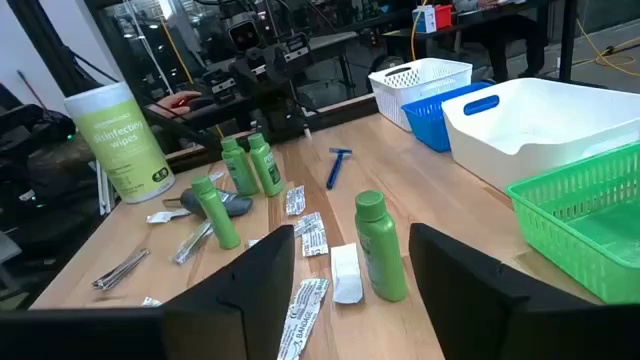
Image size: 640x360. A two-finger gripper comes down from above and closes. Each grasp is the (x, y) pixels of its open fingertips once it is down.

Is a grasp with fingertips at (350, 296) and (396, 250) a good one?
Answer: No

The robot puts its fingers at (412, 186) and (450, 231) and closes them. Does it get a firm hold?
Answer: No

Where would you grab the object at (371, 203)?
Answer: [[345, 238], [407, 225]]

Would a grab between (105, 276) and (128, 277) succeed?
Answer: Yes

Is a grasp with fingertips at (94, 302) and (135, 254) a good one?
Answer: Yes

